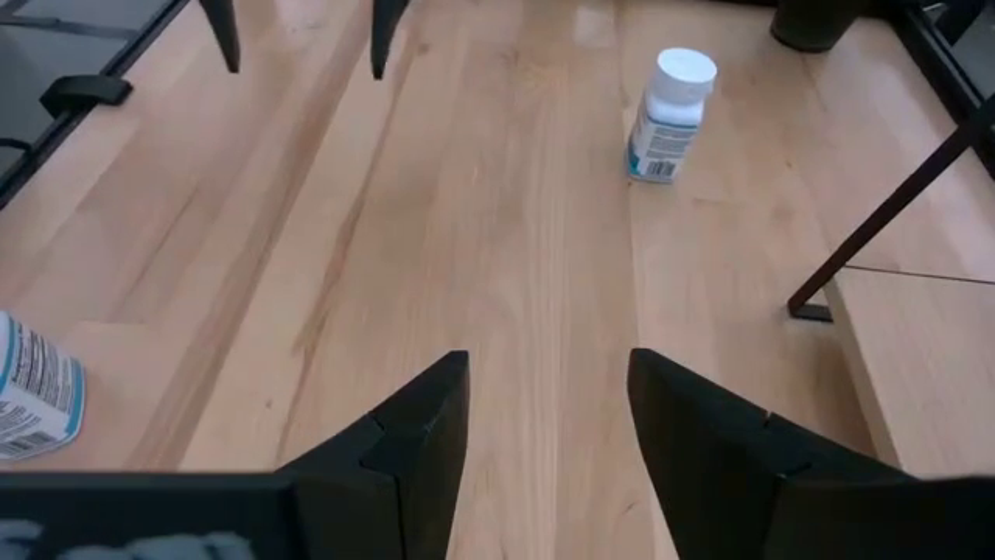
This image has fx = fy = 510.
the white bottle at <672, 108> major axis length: 3.5 inches
